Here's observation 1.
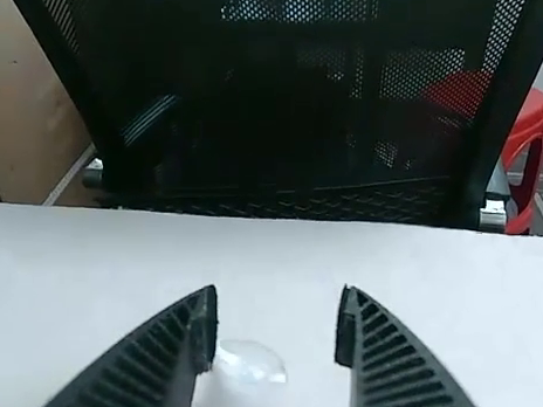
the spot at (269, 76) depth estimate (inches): 20
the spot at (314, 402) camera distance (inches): 12
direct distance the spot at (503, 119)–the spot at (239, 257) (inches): 11
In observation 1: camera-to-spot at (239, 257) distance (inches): 15
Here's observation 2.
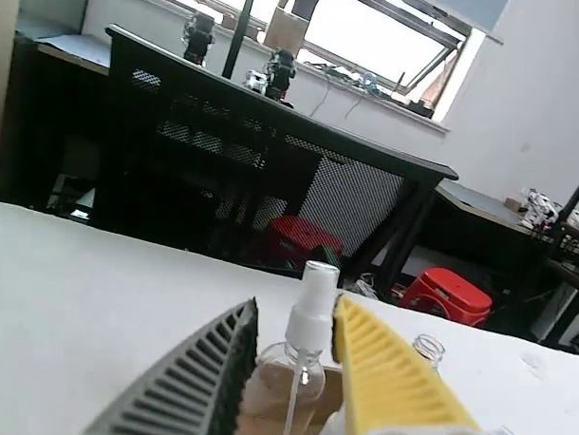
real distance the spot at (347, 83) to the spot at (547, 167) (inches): 44
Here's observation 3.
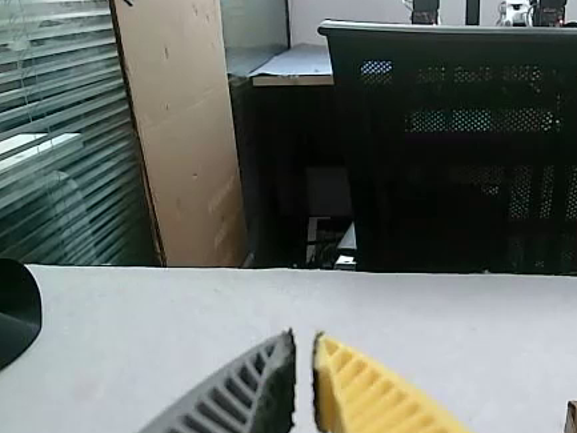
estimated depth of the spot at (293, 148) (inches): 63
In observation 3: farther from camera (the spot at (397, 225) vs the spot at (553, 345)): spot at (397, 225)
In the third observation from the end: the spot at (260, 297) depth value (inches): 14
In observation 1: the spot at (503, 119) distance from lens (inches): 20
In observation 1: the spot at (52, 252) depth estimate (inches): 15
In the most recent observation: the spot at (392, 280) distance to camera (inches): 18
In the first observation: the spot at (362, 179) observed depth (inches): 23
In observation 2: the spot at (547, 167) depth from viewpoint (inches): 85
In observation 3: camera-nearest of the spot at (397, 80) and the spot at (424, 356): spot at (424, 356)
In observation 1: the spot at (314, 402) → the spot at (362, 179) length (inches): 13
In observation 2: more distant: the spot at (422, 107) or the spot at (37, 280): spot at (422, 107)
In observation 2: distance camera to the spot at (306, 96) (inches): 74
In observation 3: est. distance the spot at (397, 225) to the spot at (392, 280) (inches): 10
